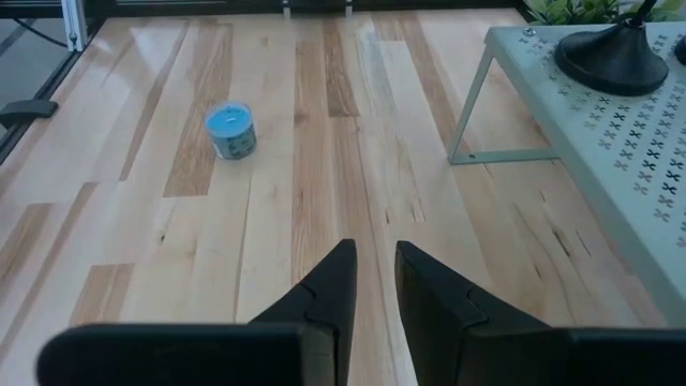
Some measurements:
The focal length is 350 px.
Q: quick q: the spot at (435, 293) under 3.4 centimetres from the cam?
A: No
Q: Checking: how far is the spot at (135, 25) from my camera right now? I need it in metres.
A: 0.566 metres
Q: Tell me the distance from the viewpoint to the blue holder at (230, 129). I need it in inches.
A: 14.4 inches
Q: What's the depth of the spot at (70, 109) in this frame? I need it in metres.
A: 0.431 metres
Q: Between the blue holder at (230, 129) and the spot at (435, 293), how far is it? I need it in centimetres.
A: 33.8 centimetres
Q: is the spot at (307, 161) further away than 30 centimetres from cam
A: Yes
